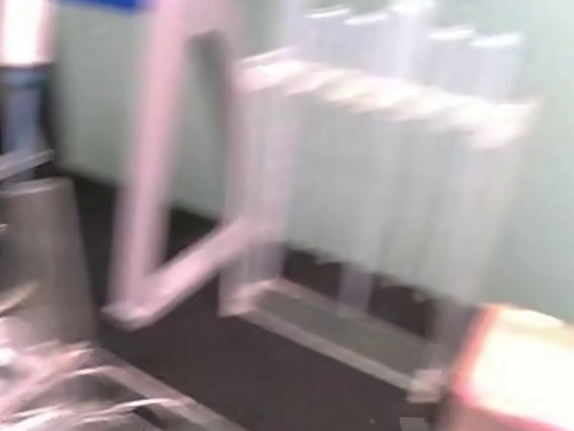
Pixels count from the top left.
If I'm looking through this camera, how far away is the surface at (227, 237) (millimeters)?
The surface at (227, 237) sits about 521 mm away.
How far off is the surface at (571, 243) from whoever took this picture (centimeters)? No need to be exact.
77 cm or so.
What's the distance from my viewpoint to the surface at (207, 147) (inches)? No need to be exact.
Close to 40 in.
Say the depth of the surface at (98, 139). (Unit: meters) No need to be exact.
I'd estimate 1.12 m.
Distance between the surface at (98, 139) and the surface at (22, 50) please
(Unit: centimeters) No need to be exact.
That's roughly 73 cm.
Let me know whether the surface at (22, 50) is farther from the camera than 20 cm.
yes
